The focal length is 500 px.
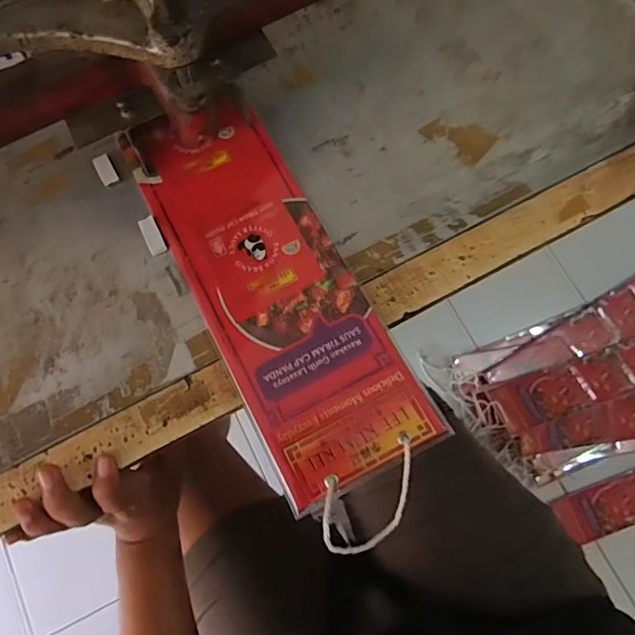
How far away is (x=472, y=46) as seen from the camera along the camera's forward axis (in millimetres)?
411

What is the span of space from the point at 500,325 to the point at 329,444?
1088 millimetres

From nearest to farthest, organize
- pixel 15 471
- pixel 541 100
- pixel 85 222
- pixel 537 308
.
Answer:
pixel 15 471
pixel 85 222
pixel 541 100
pixel 537 308

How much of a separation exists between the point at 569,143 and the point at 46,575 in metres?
1.382

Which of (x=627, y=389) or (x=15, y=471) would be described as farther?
(x=627, y=389)

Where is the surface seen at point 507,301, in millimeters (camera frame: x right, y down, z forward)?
(476, -47, 1348)

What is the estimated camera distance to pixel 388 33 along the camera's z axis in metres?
0.408

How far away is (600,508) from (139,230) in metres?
1.299

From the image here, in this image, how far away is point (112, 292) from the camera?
0.345 m

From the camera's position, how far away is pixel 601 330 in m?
1.301

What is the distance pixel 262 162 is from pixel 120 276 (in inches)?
5.44

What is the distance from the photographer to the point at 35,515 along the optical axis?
0.304 meters

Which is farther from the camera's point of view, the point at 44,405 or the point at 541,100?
the point at 541,100

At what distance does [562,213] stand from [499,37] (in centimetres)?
15.6

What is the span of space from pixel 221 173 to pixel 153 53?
0.135 meters

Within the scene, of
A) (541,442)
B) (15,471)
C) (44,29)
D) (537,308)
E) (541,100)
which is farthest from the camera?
(537,308)

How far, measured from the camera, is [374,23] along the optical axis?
407mm

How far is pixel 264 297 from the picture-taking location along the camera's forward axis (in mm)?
350

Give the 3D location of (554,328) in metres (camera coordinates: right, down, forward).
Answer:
(0.569, 0.020, 1.311)

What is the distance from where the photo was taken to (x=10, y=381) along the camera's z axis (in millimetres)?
326

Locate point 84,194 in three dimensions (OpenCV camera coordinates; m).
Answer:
(-0.178, -0.094, 0.356)

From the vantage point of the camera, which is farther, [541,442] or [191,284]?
[541,442]

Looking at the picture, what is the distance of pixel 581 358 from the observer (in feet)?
4.215
